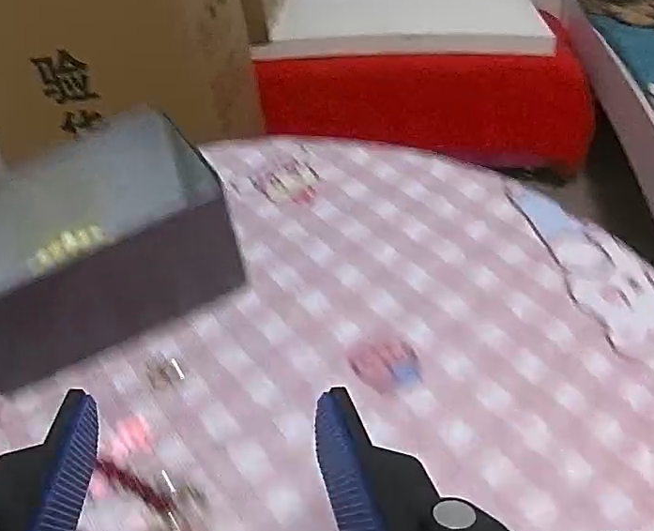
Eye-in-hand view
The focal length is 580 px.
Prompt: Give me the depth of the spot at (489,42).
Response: It's roughly 117.9 centimeters from the lens.

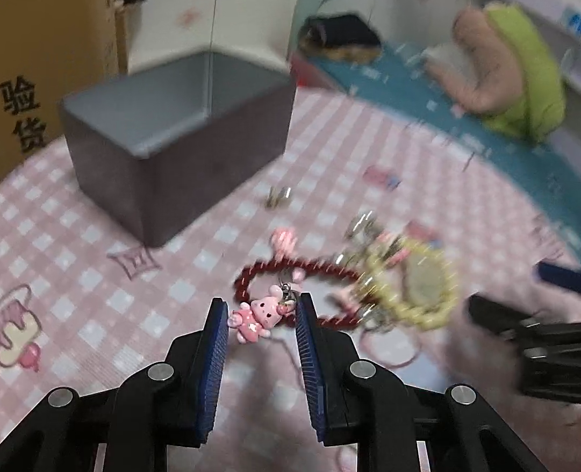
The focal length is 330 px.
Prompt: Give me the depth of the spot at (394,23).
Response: It's roughly 150.3 centimeters from the lens.

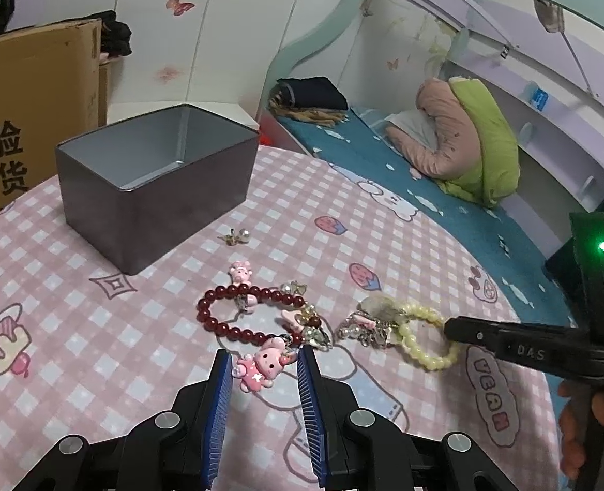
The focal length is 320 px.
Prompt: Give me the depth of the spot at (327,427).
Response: It's roughly 7.0 centimeters from the lens.

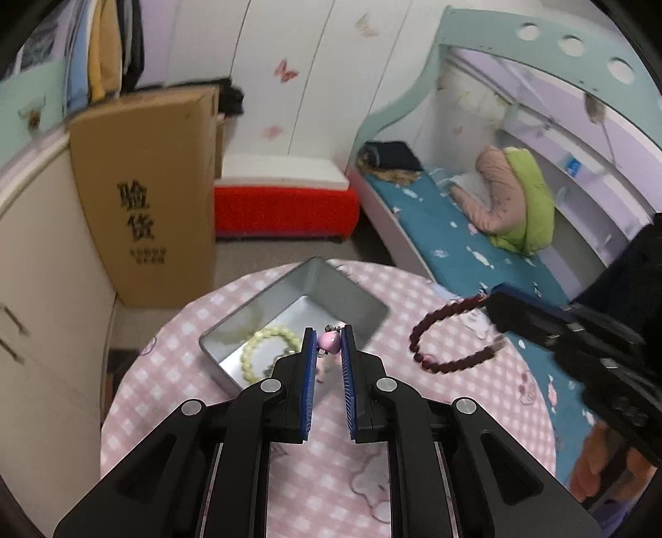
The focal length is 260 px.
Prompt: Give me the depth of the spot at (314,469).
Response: It's roughly 17.6 centimeters from the lens.

